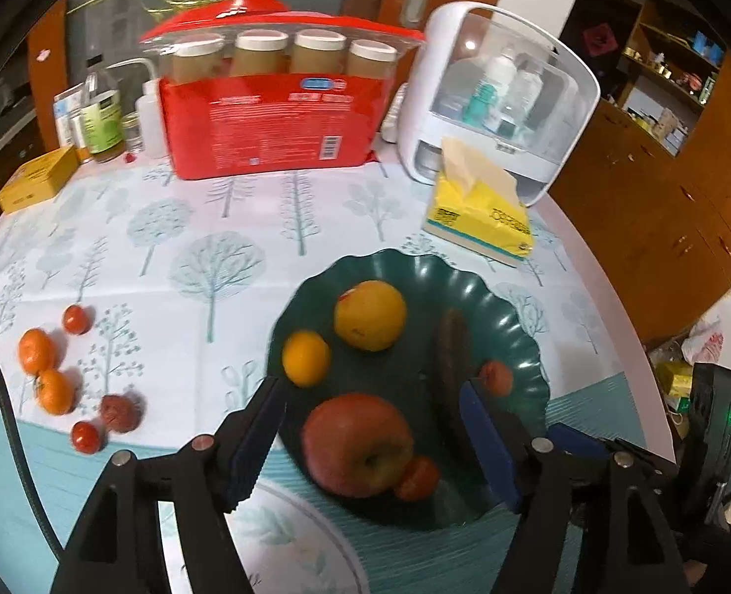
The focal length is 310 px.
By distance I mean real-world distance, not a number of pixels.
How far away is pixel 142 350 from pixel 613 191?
6.847ft

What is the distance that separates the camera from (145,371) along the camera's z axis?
0.198m

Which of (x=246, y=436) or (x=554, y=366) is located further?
(x=554, y=366)

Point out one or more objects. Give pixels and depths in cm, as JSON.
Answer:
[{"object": "white domed case", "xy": [500, 102], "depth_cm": 35.5}, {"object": "yellow tissue pack", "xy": [480, 220], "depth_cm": 32.9}, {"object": "tree-patterned tablecloth", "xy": [182, 246], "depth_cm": 27.8}, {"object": "small orange", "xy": [306, 357], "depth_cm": 19.9}, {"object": "dark green scalloped plate", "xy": [524, 345], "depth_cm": 26.4}, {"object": "larger yellow-orange fruit", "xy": [370, 314], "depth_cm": 22.2}]

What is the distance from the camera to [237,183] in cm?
35.3

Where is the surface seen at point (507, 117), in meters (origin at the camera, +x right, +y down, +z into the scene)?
(0.197, -0.252, 0.338)

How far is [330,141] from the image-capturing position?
36.5 centimetres

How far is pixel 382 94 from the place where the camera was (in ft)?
1.061

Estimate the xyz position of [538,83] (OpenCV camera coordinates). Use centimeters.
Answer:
(28.0, -35.1, 34.5)

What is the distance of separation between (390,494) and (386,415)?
0.066m

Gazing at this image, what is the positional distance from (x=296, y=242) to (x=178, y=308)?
138 mm

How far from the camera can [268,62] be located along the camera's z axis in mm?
245

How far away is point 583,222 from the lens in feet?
5.086

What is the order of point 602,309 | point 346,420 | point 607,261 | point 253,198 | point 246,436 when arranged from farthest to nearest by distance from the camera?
1. point 607,261
2. point 602,309
3. point 253,198
4. point 346,420
5. point 246,436

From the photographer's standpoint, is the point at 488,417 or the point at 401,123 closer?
the point at 488,417

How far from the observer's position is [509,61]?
1.083 feet

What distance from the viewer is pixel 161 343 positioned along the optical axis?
0.216 m

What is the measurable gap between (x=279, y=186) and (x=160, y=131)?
23.3cm
